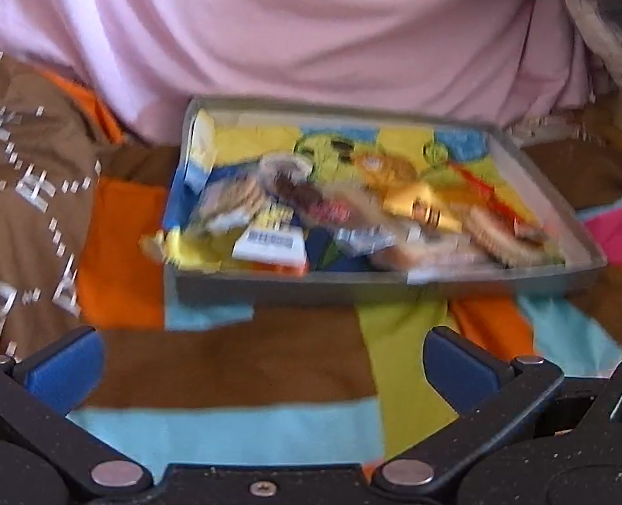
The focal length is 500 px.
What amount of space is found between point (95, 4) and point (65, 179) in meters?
0.21

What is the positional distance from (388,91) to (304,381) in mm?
368

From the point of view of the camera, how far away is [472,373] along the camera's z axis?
0.11m

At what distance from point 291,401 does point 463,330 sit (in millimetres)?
142

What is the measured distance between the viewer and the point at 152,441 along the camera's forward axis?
25.1 cm

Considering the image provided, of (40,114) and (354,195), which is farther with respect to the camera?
(354,195)

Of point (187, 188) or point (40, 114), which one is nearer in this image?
point (40, 114)

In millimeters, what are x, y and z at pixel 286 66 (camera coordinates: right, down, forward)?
(-23, -194, 494)

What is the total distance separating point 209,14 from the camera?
1.489 ft

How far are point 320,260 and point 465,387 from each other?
0.23m

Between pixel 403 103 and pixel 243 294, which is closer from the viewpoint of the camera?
pixel 243 294

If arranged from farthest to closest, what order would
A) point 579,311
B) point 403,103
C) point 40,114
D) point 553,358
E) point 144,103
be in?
point 403,103
point 144,103
point 579,311
point 553,358
point 40,114

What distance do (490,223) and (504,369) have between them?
0.30 m

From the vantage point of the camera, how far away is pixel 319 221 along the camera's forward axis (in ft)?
1.15

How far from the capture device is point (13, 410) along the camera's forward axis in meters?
0.07

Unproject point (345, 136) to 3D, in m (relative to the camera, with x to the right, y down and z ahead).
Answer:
(0.038, -0.123, 0.522)

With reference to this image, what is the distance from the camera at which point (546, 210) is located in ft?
1.50

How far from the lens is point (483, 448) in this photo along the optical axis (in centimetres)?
7.0

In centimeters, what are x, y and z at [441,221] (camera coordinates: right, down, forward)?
(9.8, -2.2, 36.2)

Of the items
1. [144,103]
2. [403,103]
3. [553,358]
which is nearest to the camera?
[553,358]

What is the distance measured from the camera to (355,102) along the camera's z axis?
53.6 centimetres

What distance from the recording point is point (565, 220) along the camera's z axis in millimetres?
432

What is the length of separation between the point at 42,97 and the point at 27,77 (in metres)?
0.03
